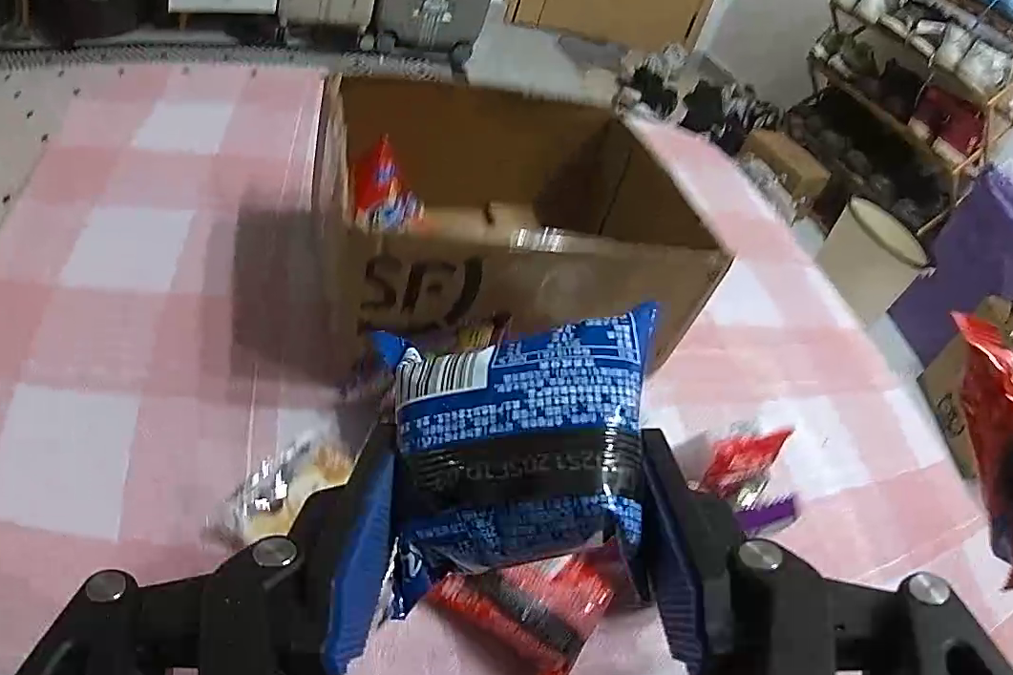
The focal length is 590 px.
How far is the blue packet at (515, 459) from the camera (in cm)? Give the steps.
Actual size ≈ 4.8 cm
Endpoints: (399, 472), (640, 446)
Size in pixels = √((640 − 399)² + (472 − 446)²) = 242 px
Distance = focal length × actual size / size in pixels = 590 × 4.8 / 242 = 11.7 cm
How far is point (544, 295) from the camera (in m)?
0.33
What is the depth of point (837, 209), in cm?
208.7
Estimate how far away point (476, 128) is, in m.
0.45
